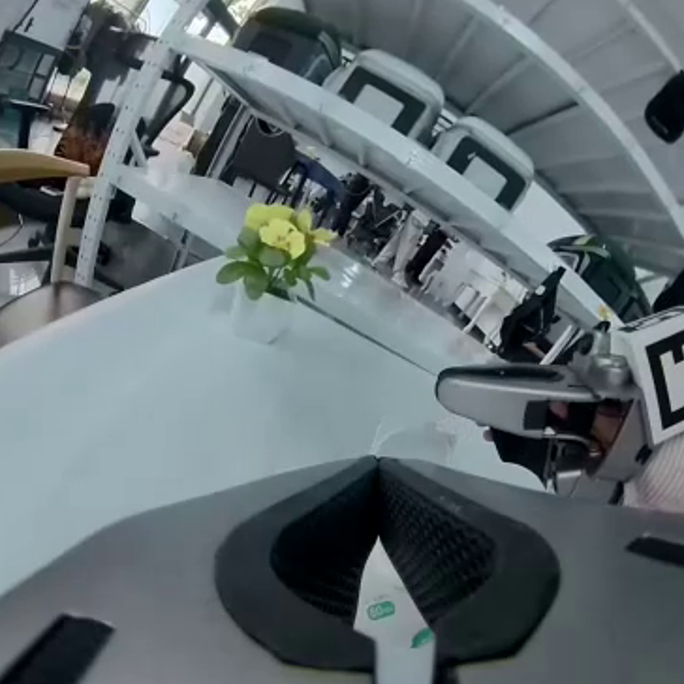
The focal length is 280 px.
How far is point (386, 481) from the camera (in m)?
0.10
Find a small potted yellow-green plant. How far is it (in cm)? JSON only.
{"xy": [275, 252], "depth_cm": 26.8}
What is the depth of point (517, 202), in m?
0.73
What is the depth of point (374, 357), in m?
0.47
